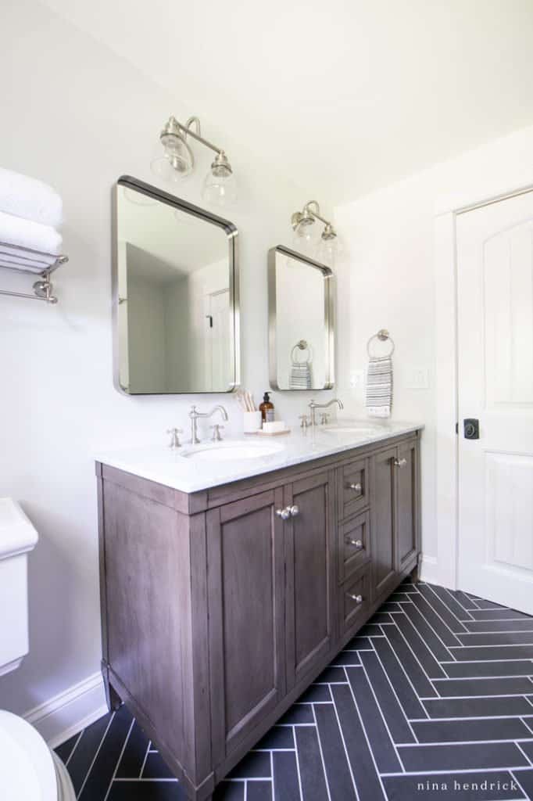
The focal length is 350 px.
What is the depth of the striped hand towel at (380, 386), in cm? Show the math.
Edge pixels: (379, 357), (379, 417)
True span ~ 37.3 cm
Span in pixels = 417 - 357 = 60 px
Depth = focal length * true span / span in pixels = 350 * 37.3 / 60 = 217.6 cm
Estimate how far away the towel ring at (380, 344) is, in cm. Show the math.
Edge pixels: (382, 329), (381, 359)
True span ~ 19.0 cm
Span in pixels = sqrt((382 - 381)**2 + (359 - 329)**2) = 30 px
Depth = focal length * true span / span in pixels = 350 * 19.0 / 30 = 221.7 cm
